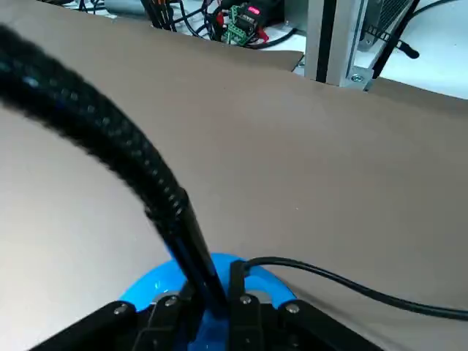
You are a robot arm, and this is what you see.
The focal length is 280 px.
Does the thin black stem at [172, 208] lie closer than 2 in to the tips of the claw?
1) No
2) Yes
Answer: 1)
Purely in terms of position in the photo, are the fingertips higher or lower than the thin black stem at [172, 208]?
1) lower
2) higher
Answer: 1)
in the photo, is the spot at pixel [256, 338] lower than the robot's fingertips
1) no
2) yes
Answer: 2)
